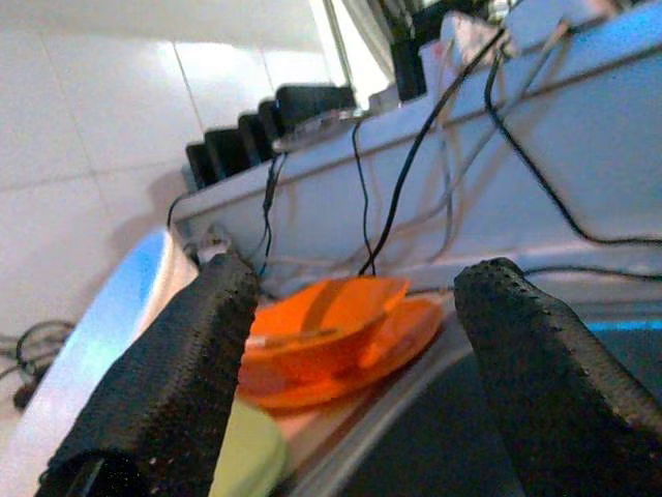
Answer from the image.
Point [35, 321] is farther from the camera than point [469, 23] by 284 millimetres.
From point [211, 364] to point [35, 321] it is 825 millimetres.
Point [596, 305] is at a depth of 371 millimetres.
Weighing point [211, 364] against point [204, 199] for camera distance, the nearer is point [211, 364].
